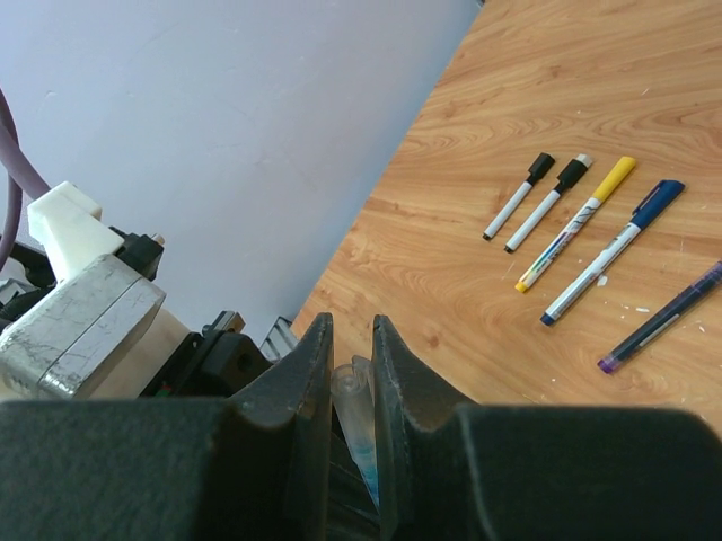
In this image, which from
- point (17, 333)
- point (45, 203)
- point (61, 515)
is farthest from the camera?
point (45, 203)

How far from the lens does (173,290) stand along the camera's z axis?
72.7 cm

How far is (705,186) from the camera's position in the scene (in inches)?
12.10

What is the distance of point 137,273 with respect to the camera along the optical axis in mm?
138

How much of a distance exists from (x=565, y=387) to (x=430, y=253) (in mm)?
252

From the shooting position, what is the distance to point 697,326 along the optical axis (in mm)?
269

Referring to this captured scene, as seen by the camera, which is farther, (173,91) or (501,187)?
(173,91)

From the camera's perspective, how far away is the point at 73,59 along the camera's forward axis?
610 mm

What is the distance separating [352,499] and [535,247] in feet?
0.975

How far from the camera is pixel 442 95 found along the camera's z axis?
0.731 metres

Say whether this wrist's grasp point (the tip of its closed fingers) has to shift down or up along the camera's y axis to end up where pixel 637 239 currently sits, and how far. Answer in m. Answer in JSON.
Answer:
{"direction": "up", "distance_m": 0.041}

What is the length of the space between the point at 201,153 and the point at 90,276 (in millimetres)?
624

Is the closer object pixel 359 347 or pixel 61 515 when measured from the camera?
pixel 61 515

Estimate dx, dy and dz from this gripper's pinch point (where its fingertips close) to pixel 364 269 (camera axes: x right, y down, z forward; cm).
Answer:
(1.7, -1.6, 49.8)

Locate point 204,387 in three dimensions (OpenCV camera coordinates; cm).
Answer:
(-6.1, 4.8, 17.4)

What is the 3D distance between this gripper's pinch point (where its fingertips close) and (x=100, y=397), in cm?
8.9

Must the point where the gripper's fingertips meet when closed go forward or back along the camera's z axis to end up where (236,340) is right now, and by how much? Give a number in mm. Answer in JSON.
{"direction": "forward", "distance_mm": 29}

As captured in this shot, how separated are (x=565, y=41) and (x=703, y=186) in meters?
0.310

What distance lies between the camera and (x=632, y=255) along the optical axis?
0.326 metres

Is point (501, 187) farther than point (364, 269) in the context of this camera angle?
No

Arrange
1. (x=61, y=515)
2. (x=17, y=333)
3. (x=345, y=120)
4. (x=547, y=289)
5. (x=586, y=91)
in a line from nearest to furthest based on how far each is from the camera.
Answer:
(x=61, y=515), (x=17, y=333), (x=547, y=289), (x=586, y=91), (x=345, y=120)

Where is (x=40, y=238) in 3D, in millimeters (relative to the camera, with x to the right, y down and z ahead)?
(-105, -10, 144)

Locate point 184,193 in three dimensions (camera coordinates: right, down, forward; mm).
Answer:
(-279, -120, 703)

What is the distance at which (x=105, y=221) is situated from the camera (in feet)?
2.190

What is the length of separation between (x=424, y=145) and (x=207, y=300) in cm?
44.5

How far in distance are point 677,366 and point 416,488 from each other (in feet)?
0.938

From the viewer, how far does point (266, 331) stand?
31.72 inches
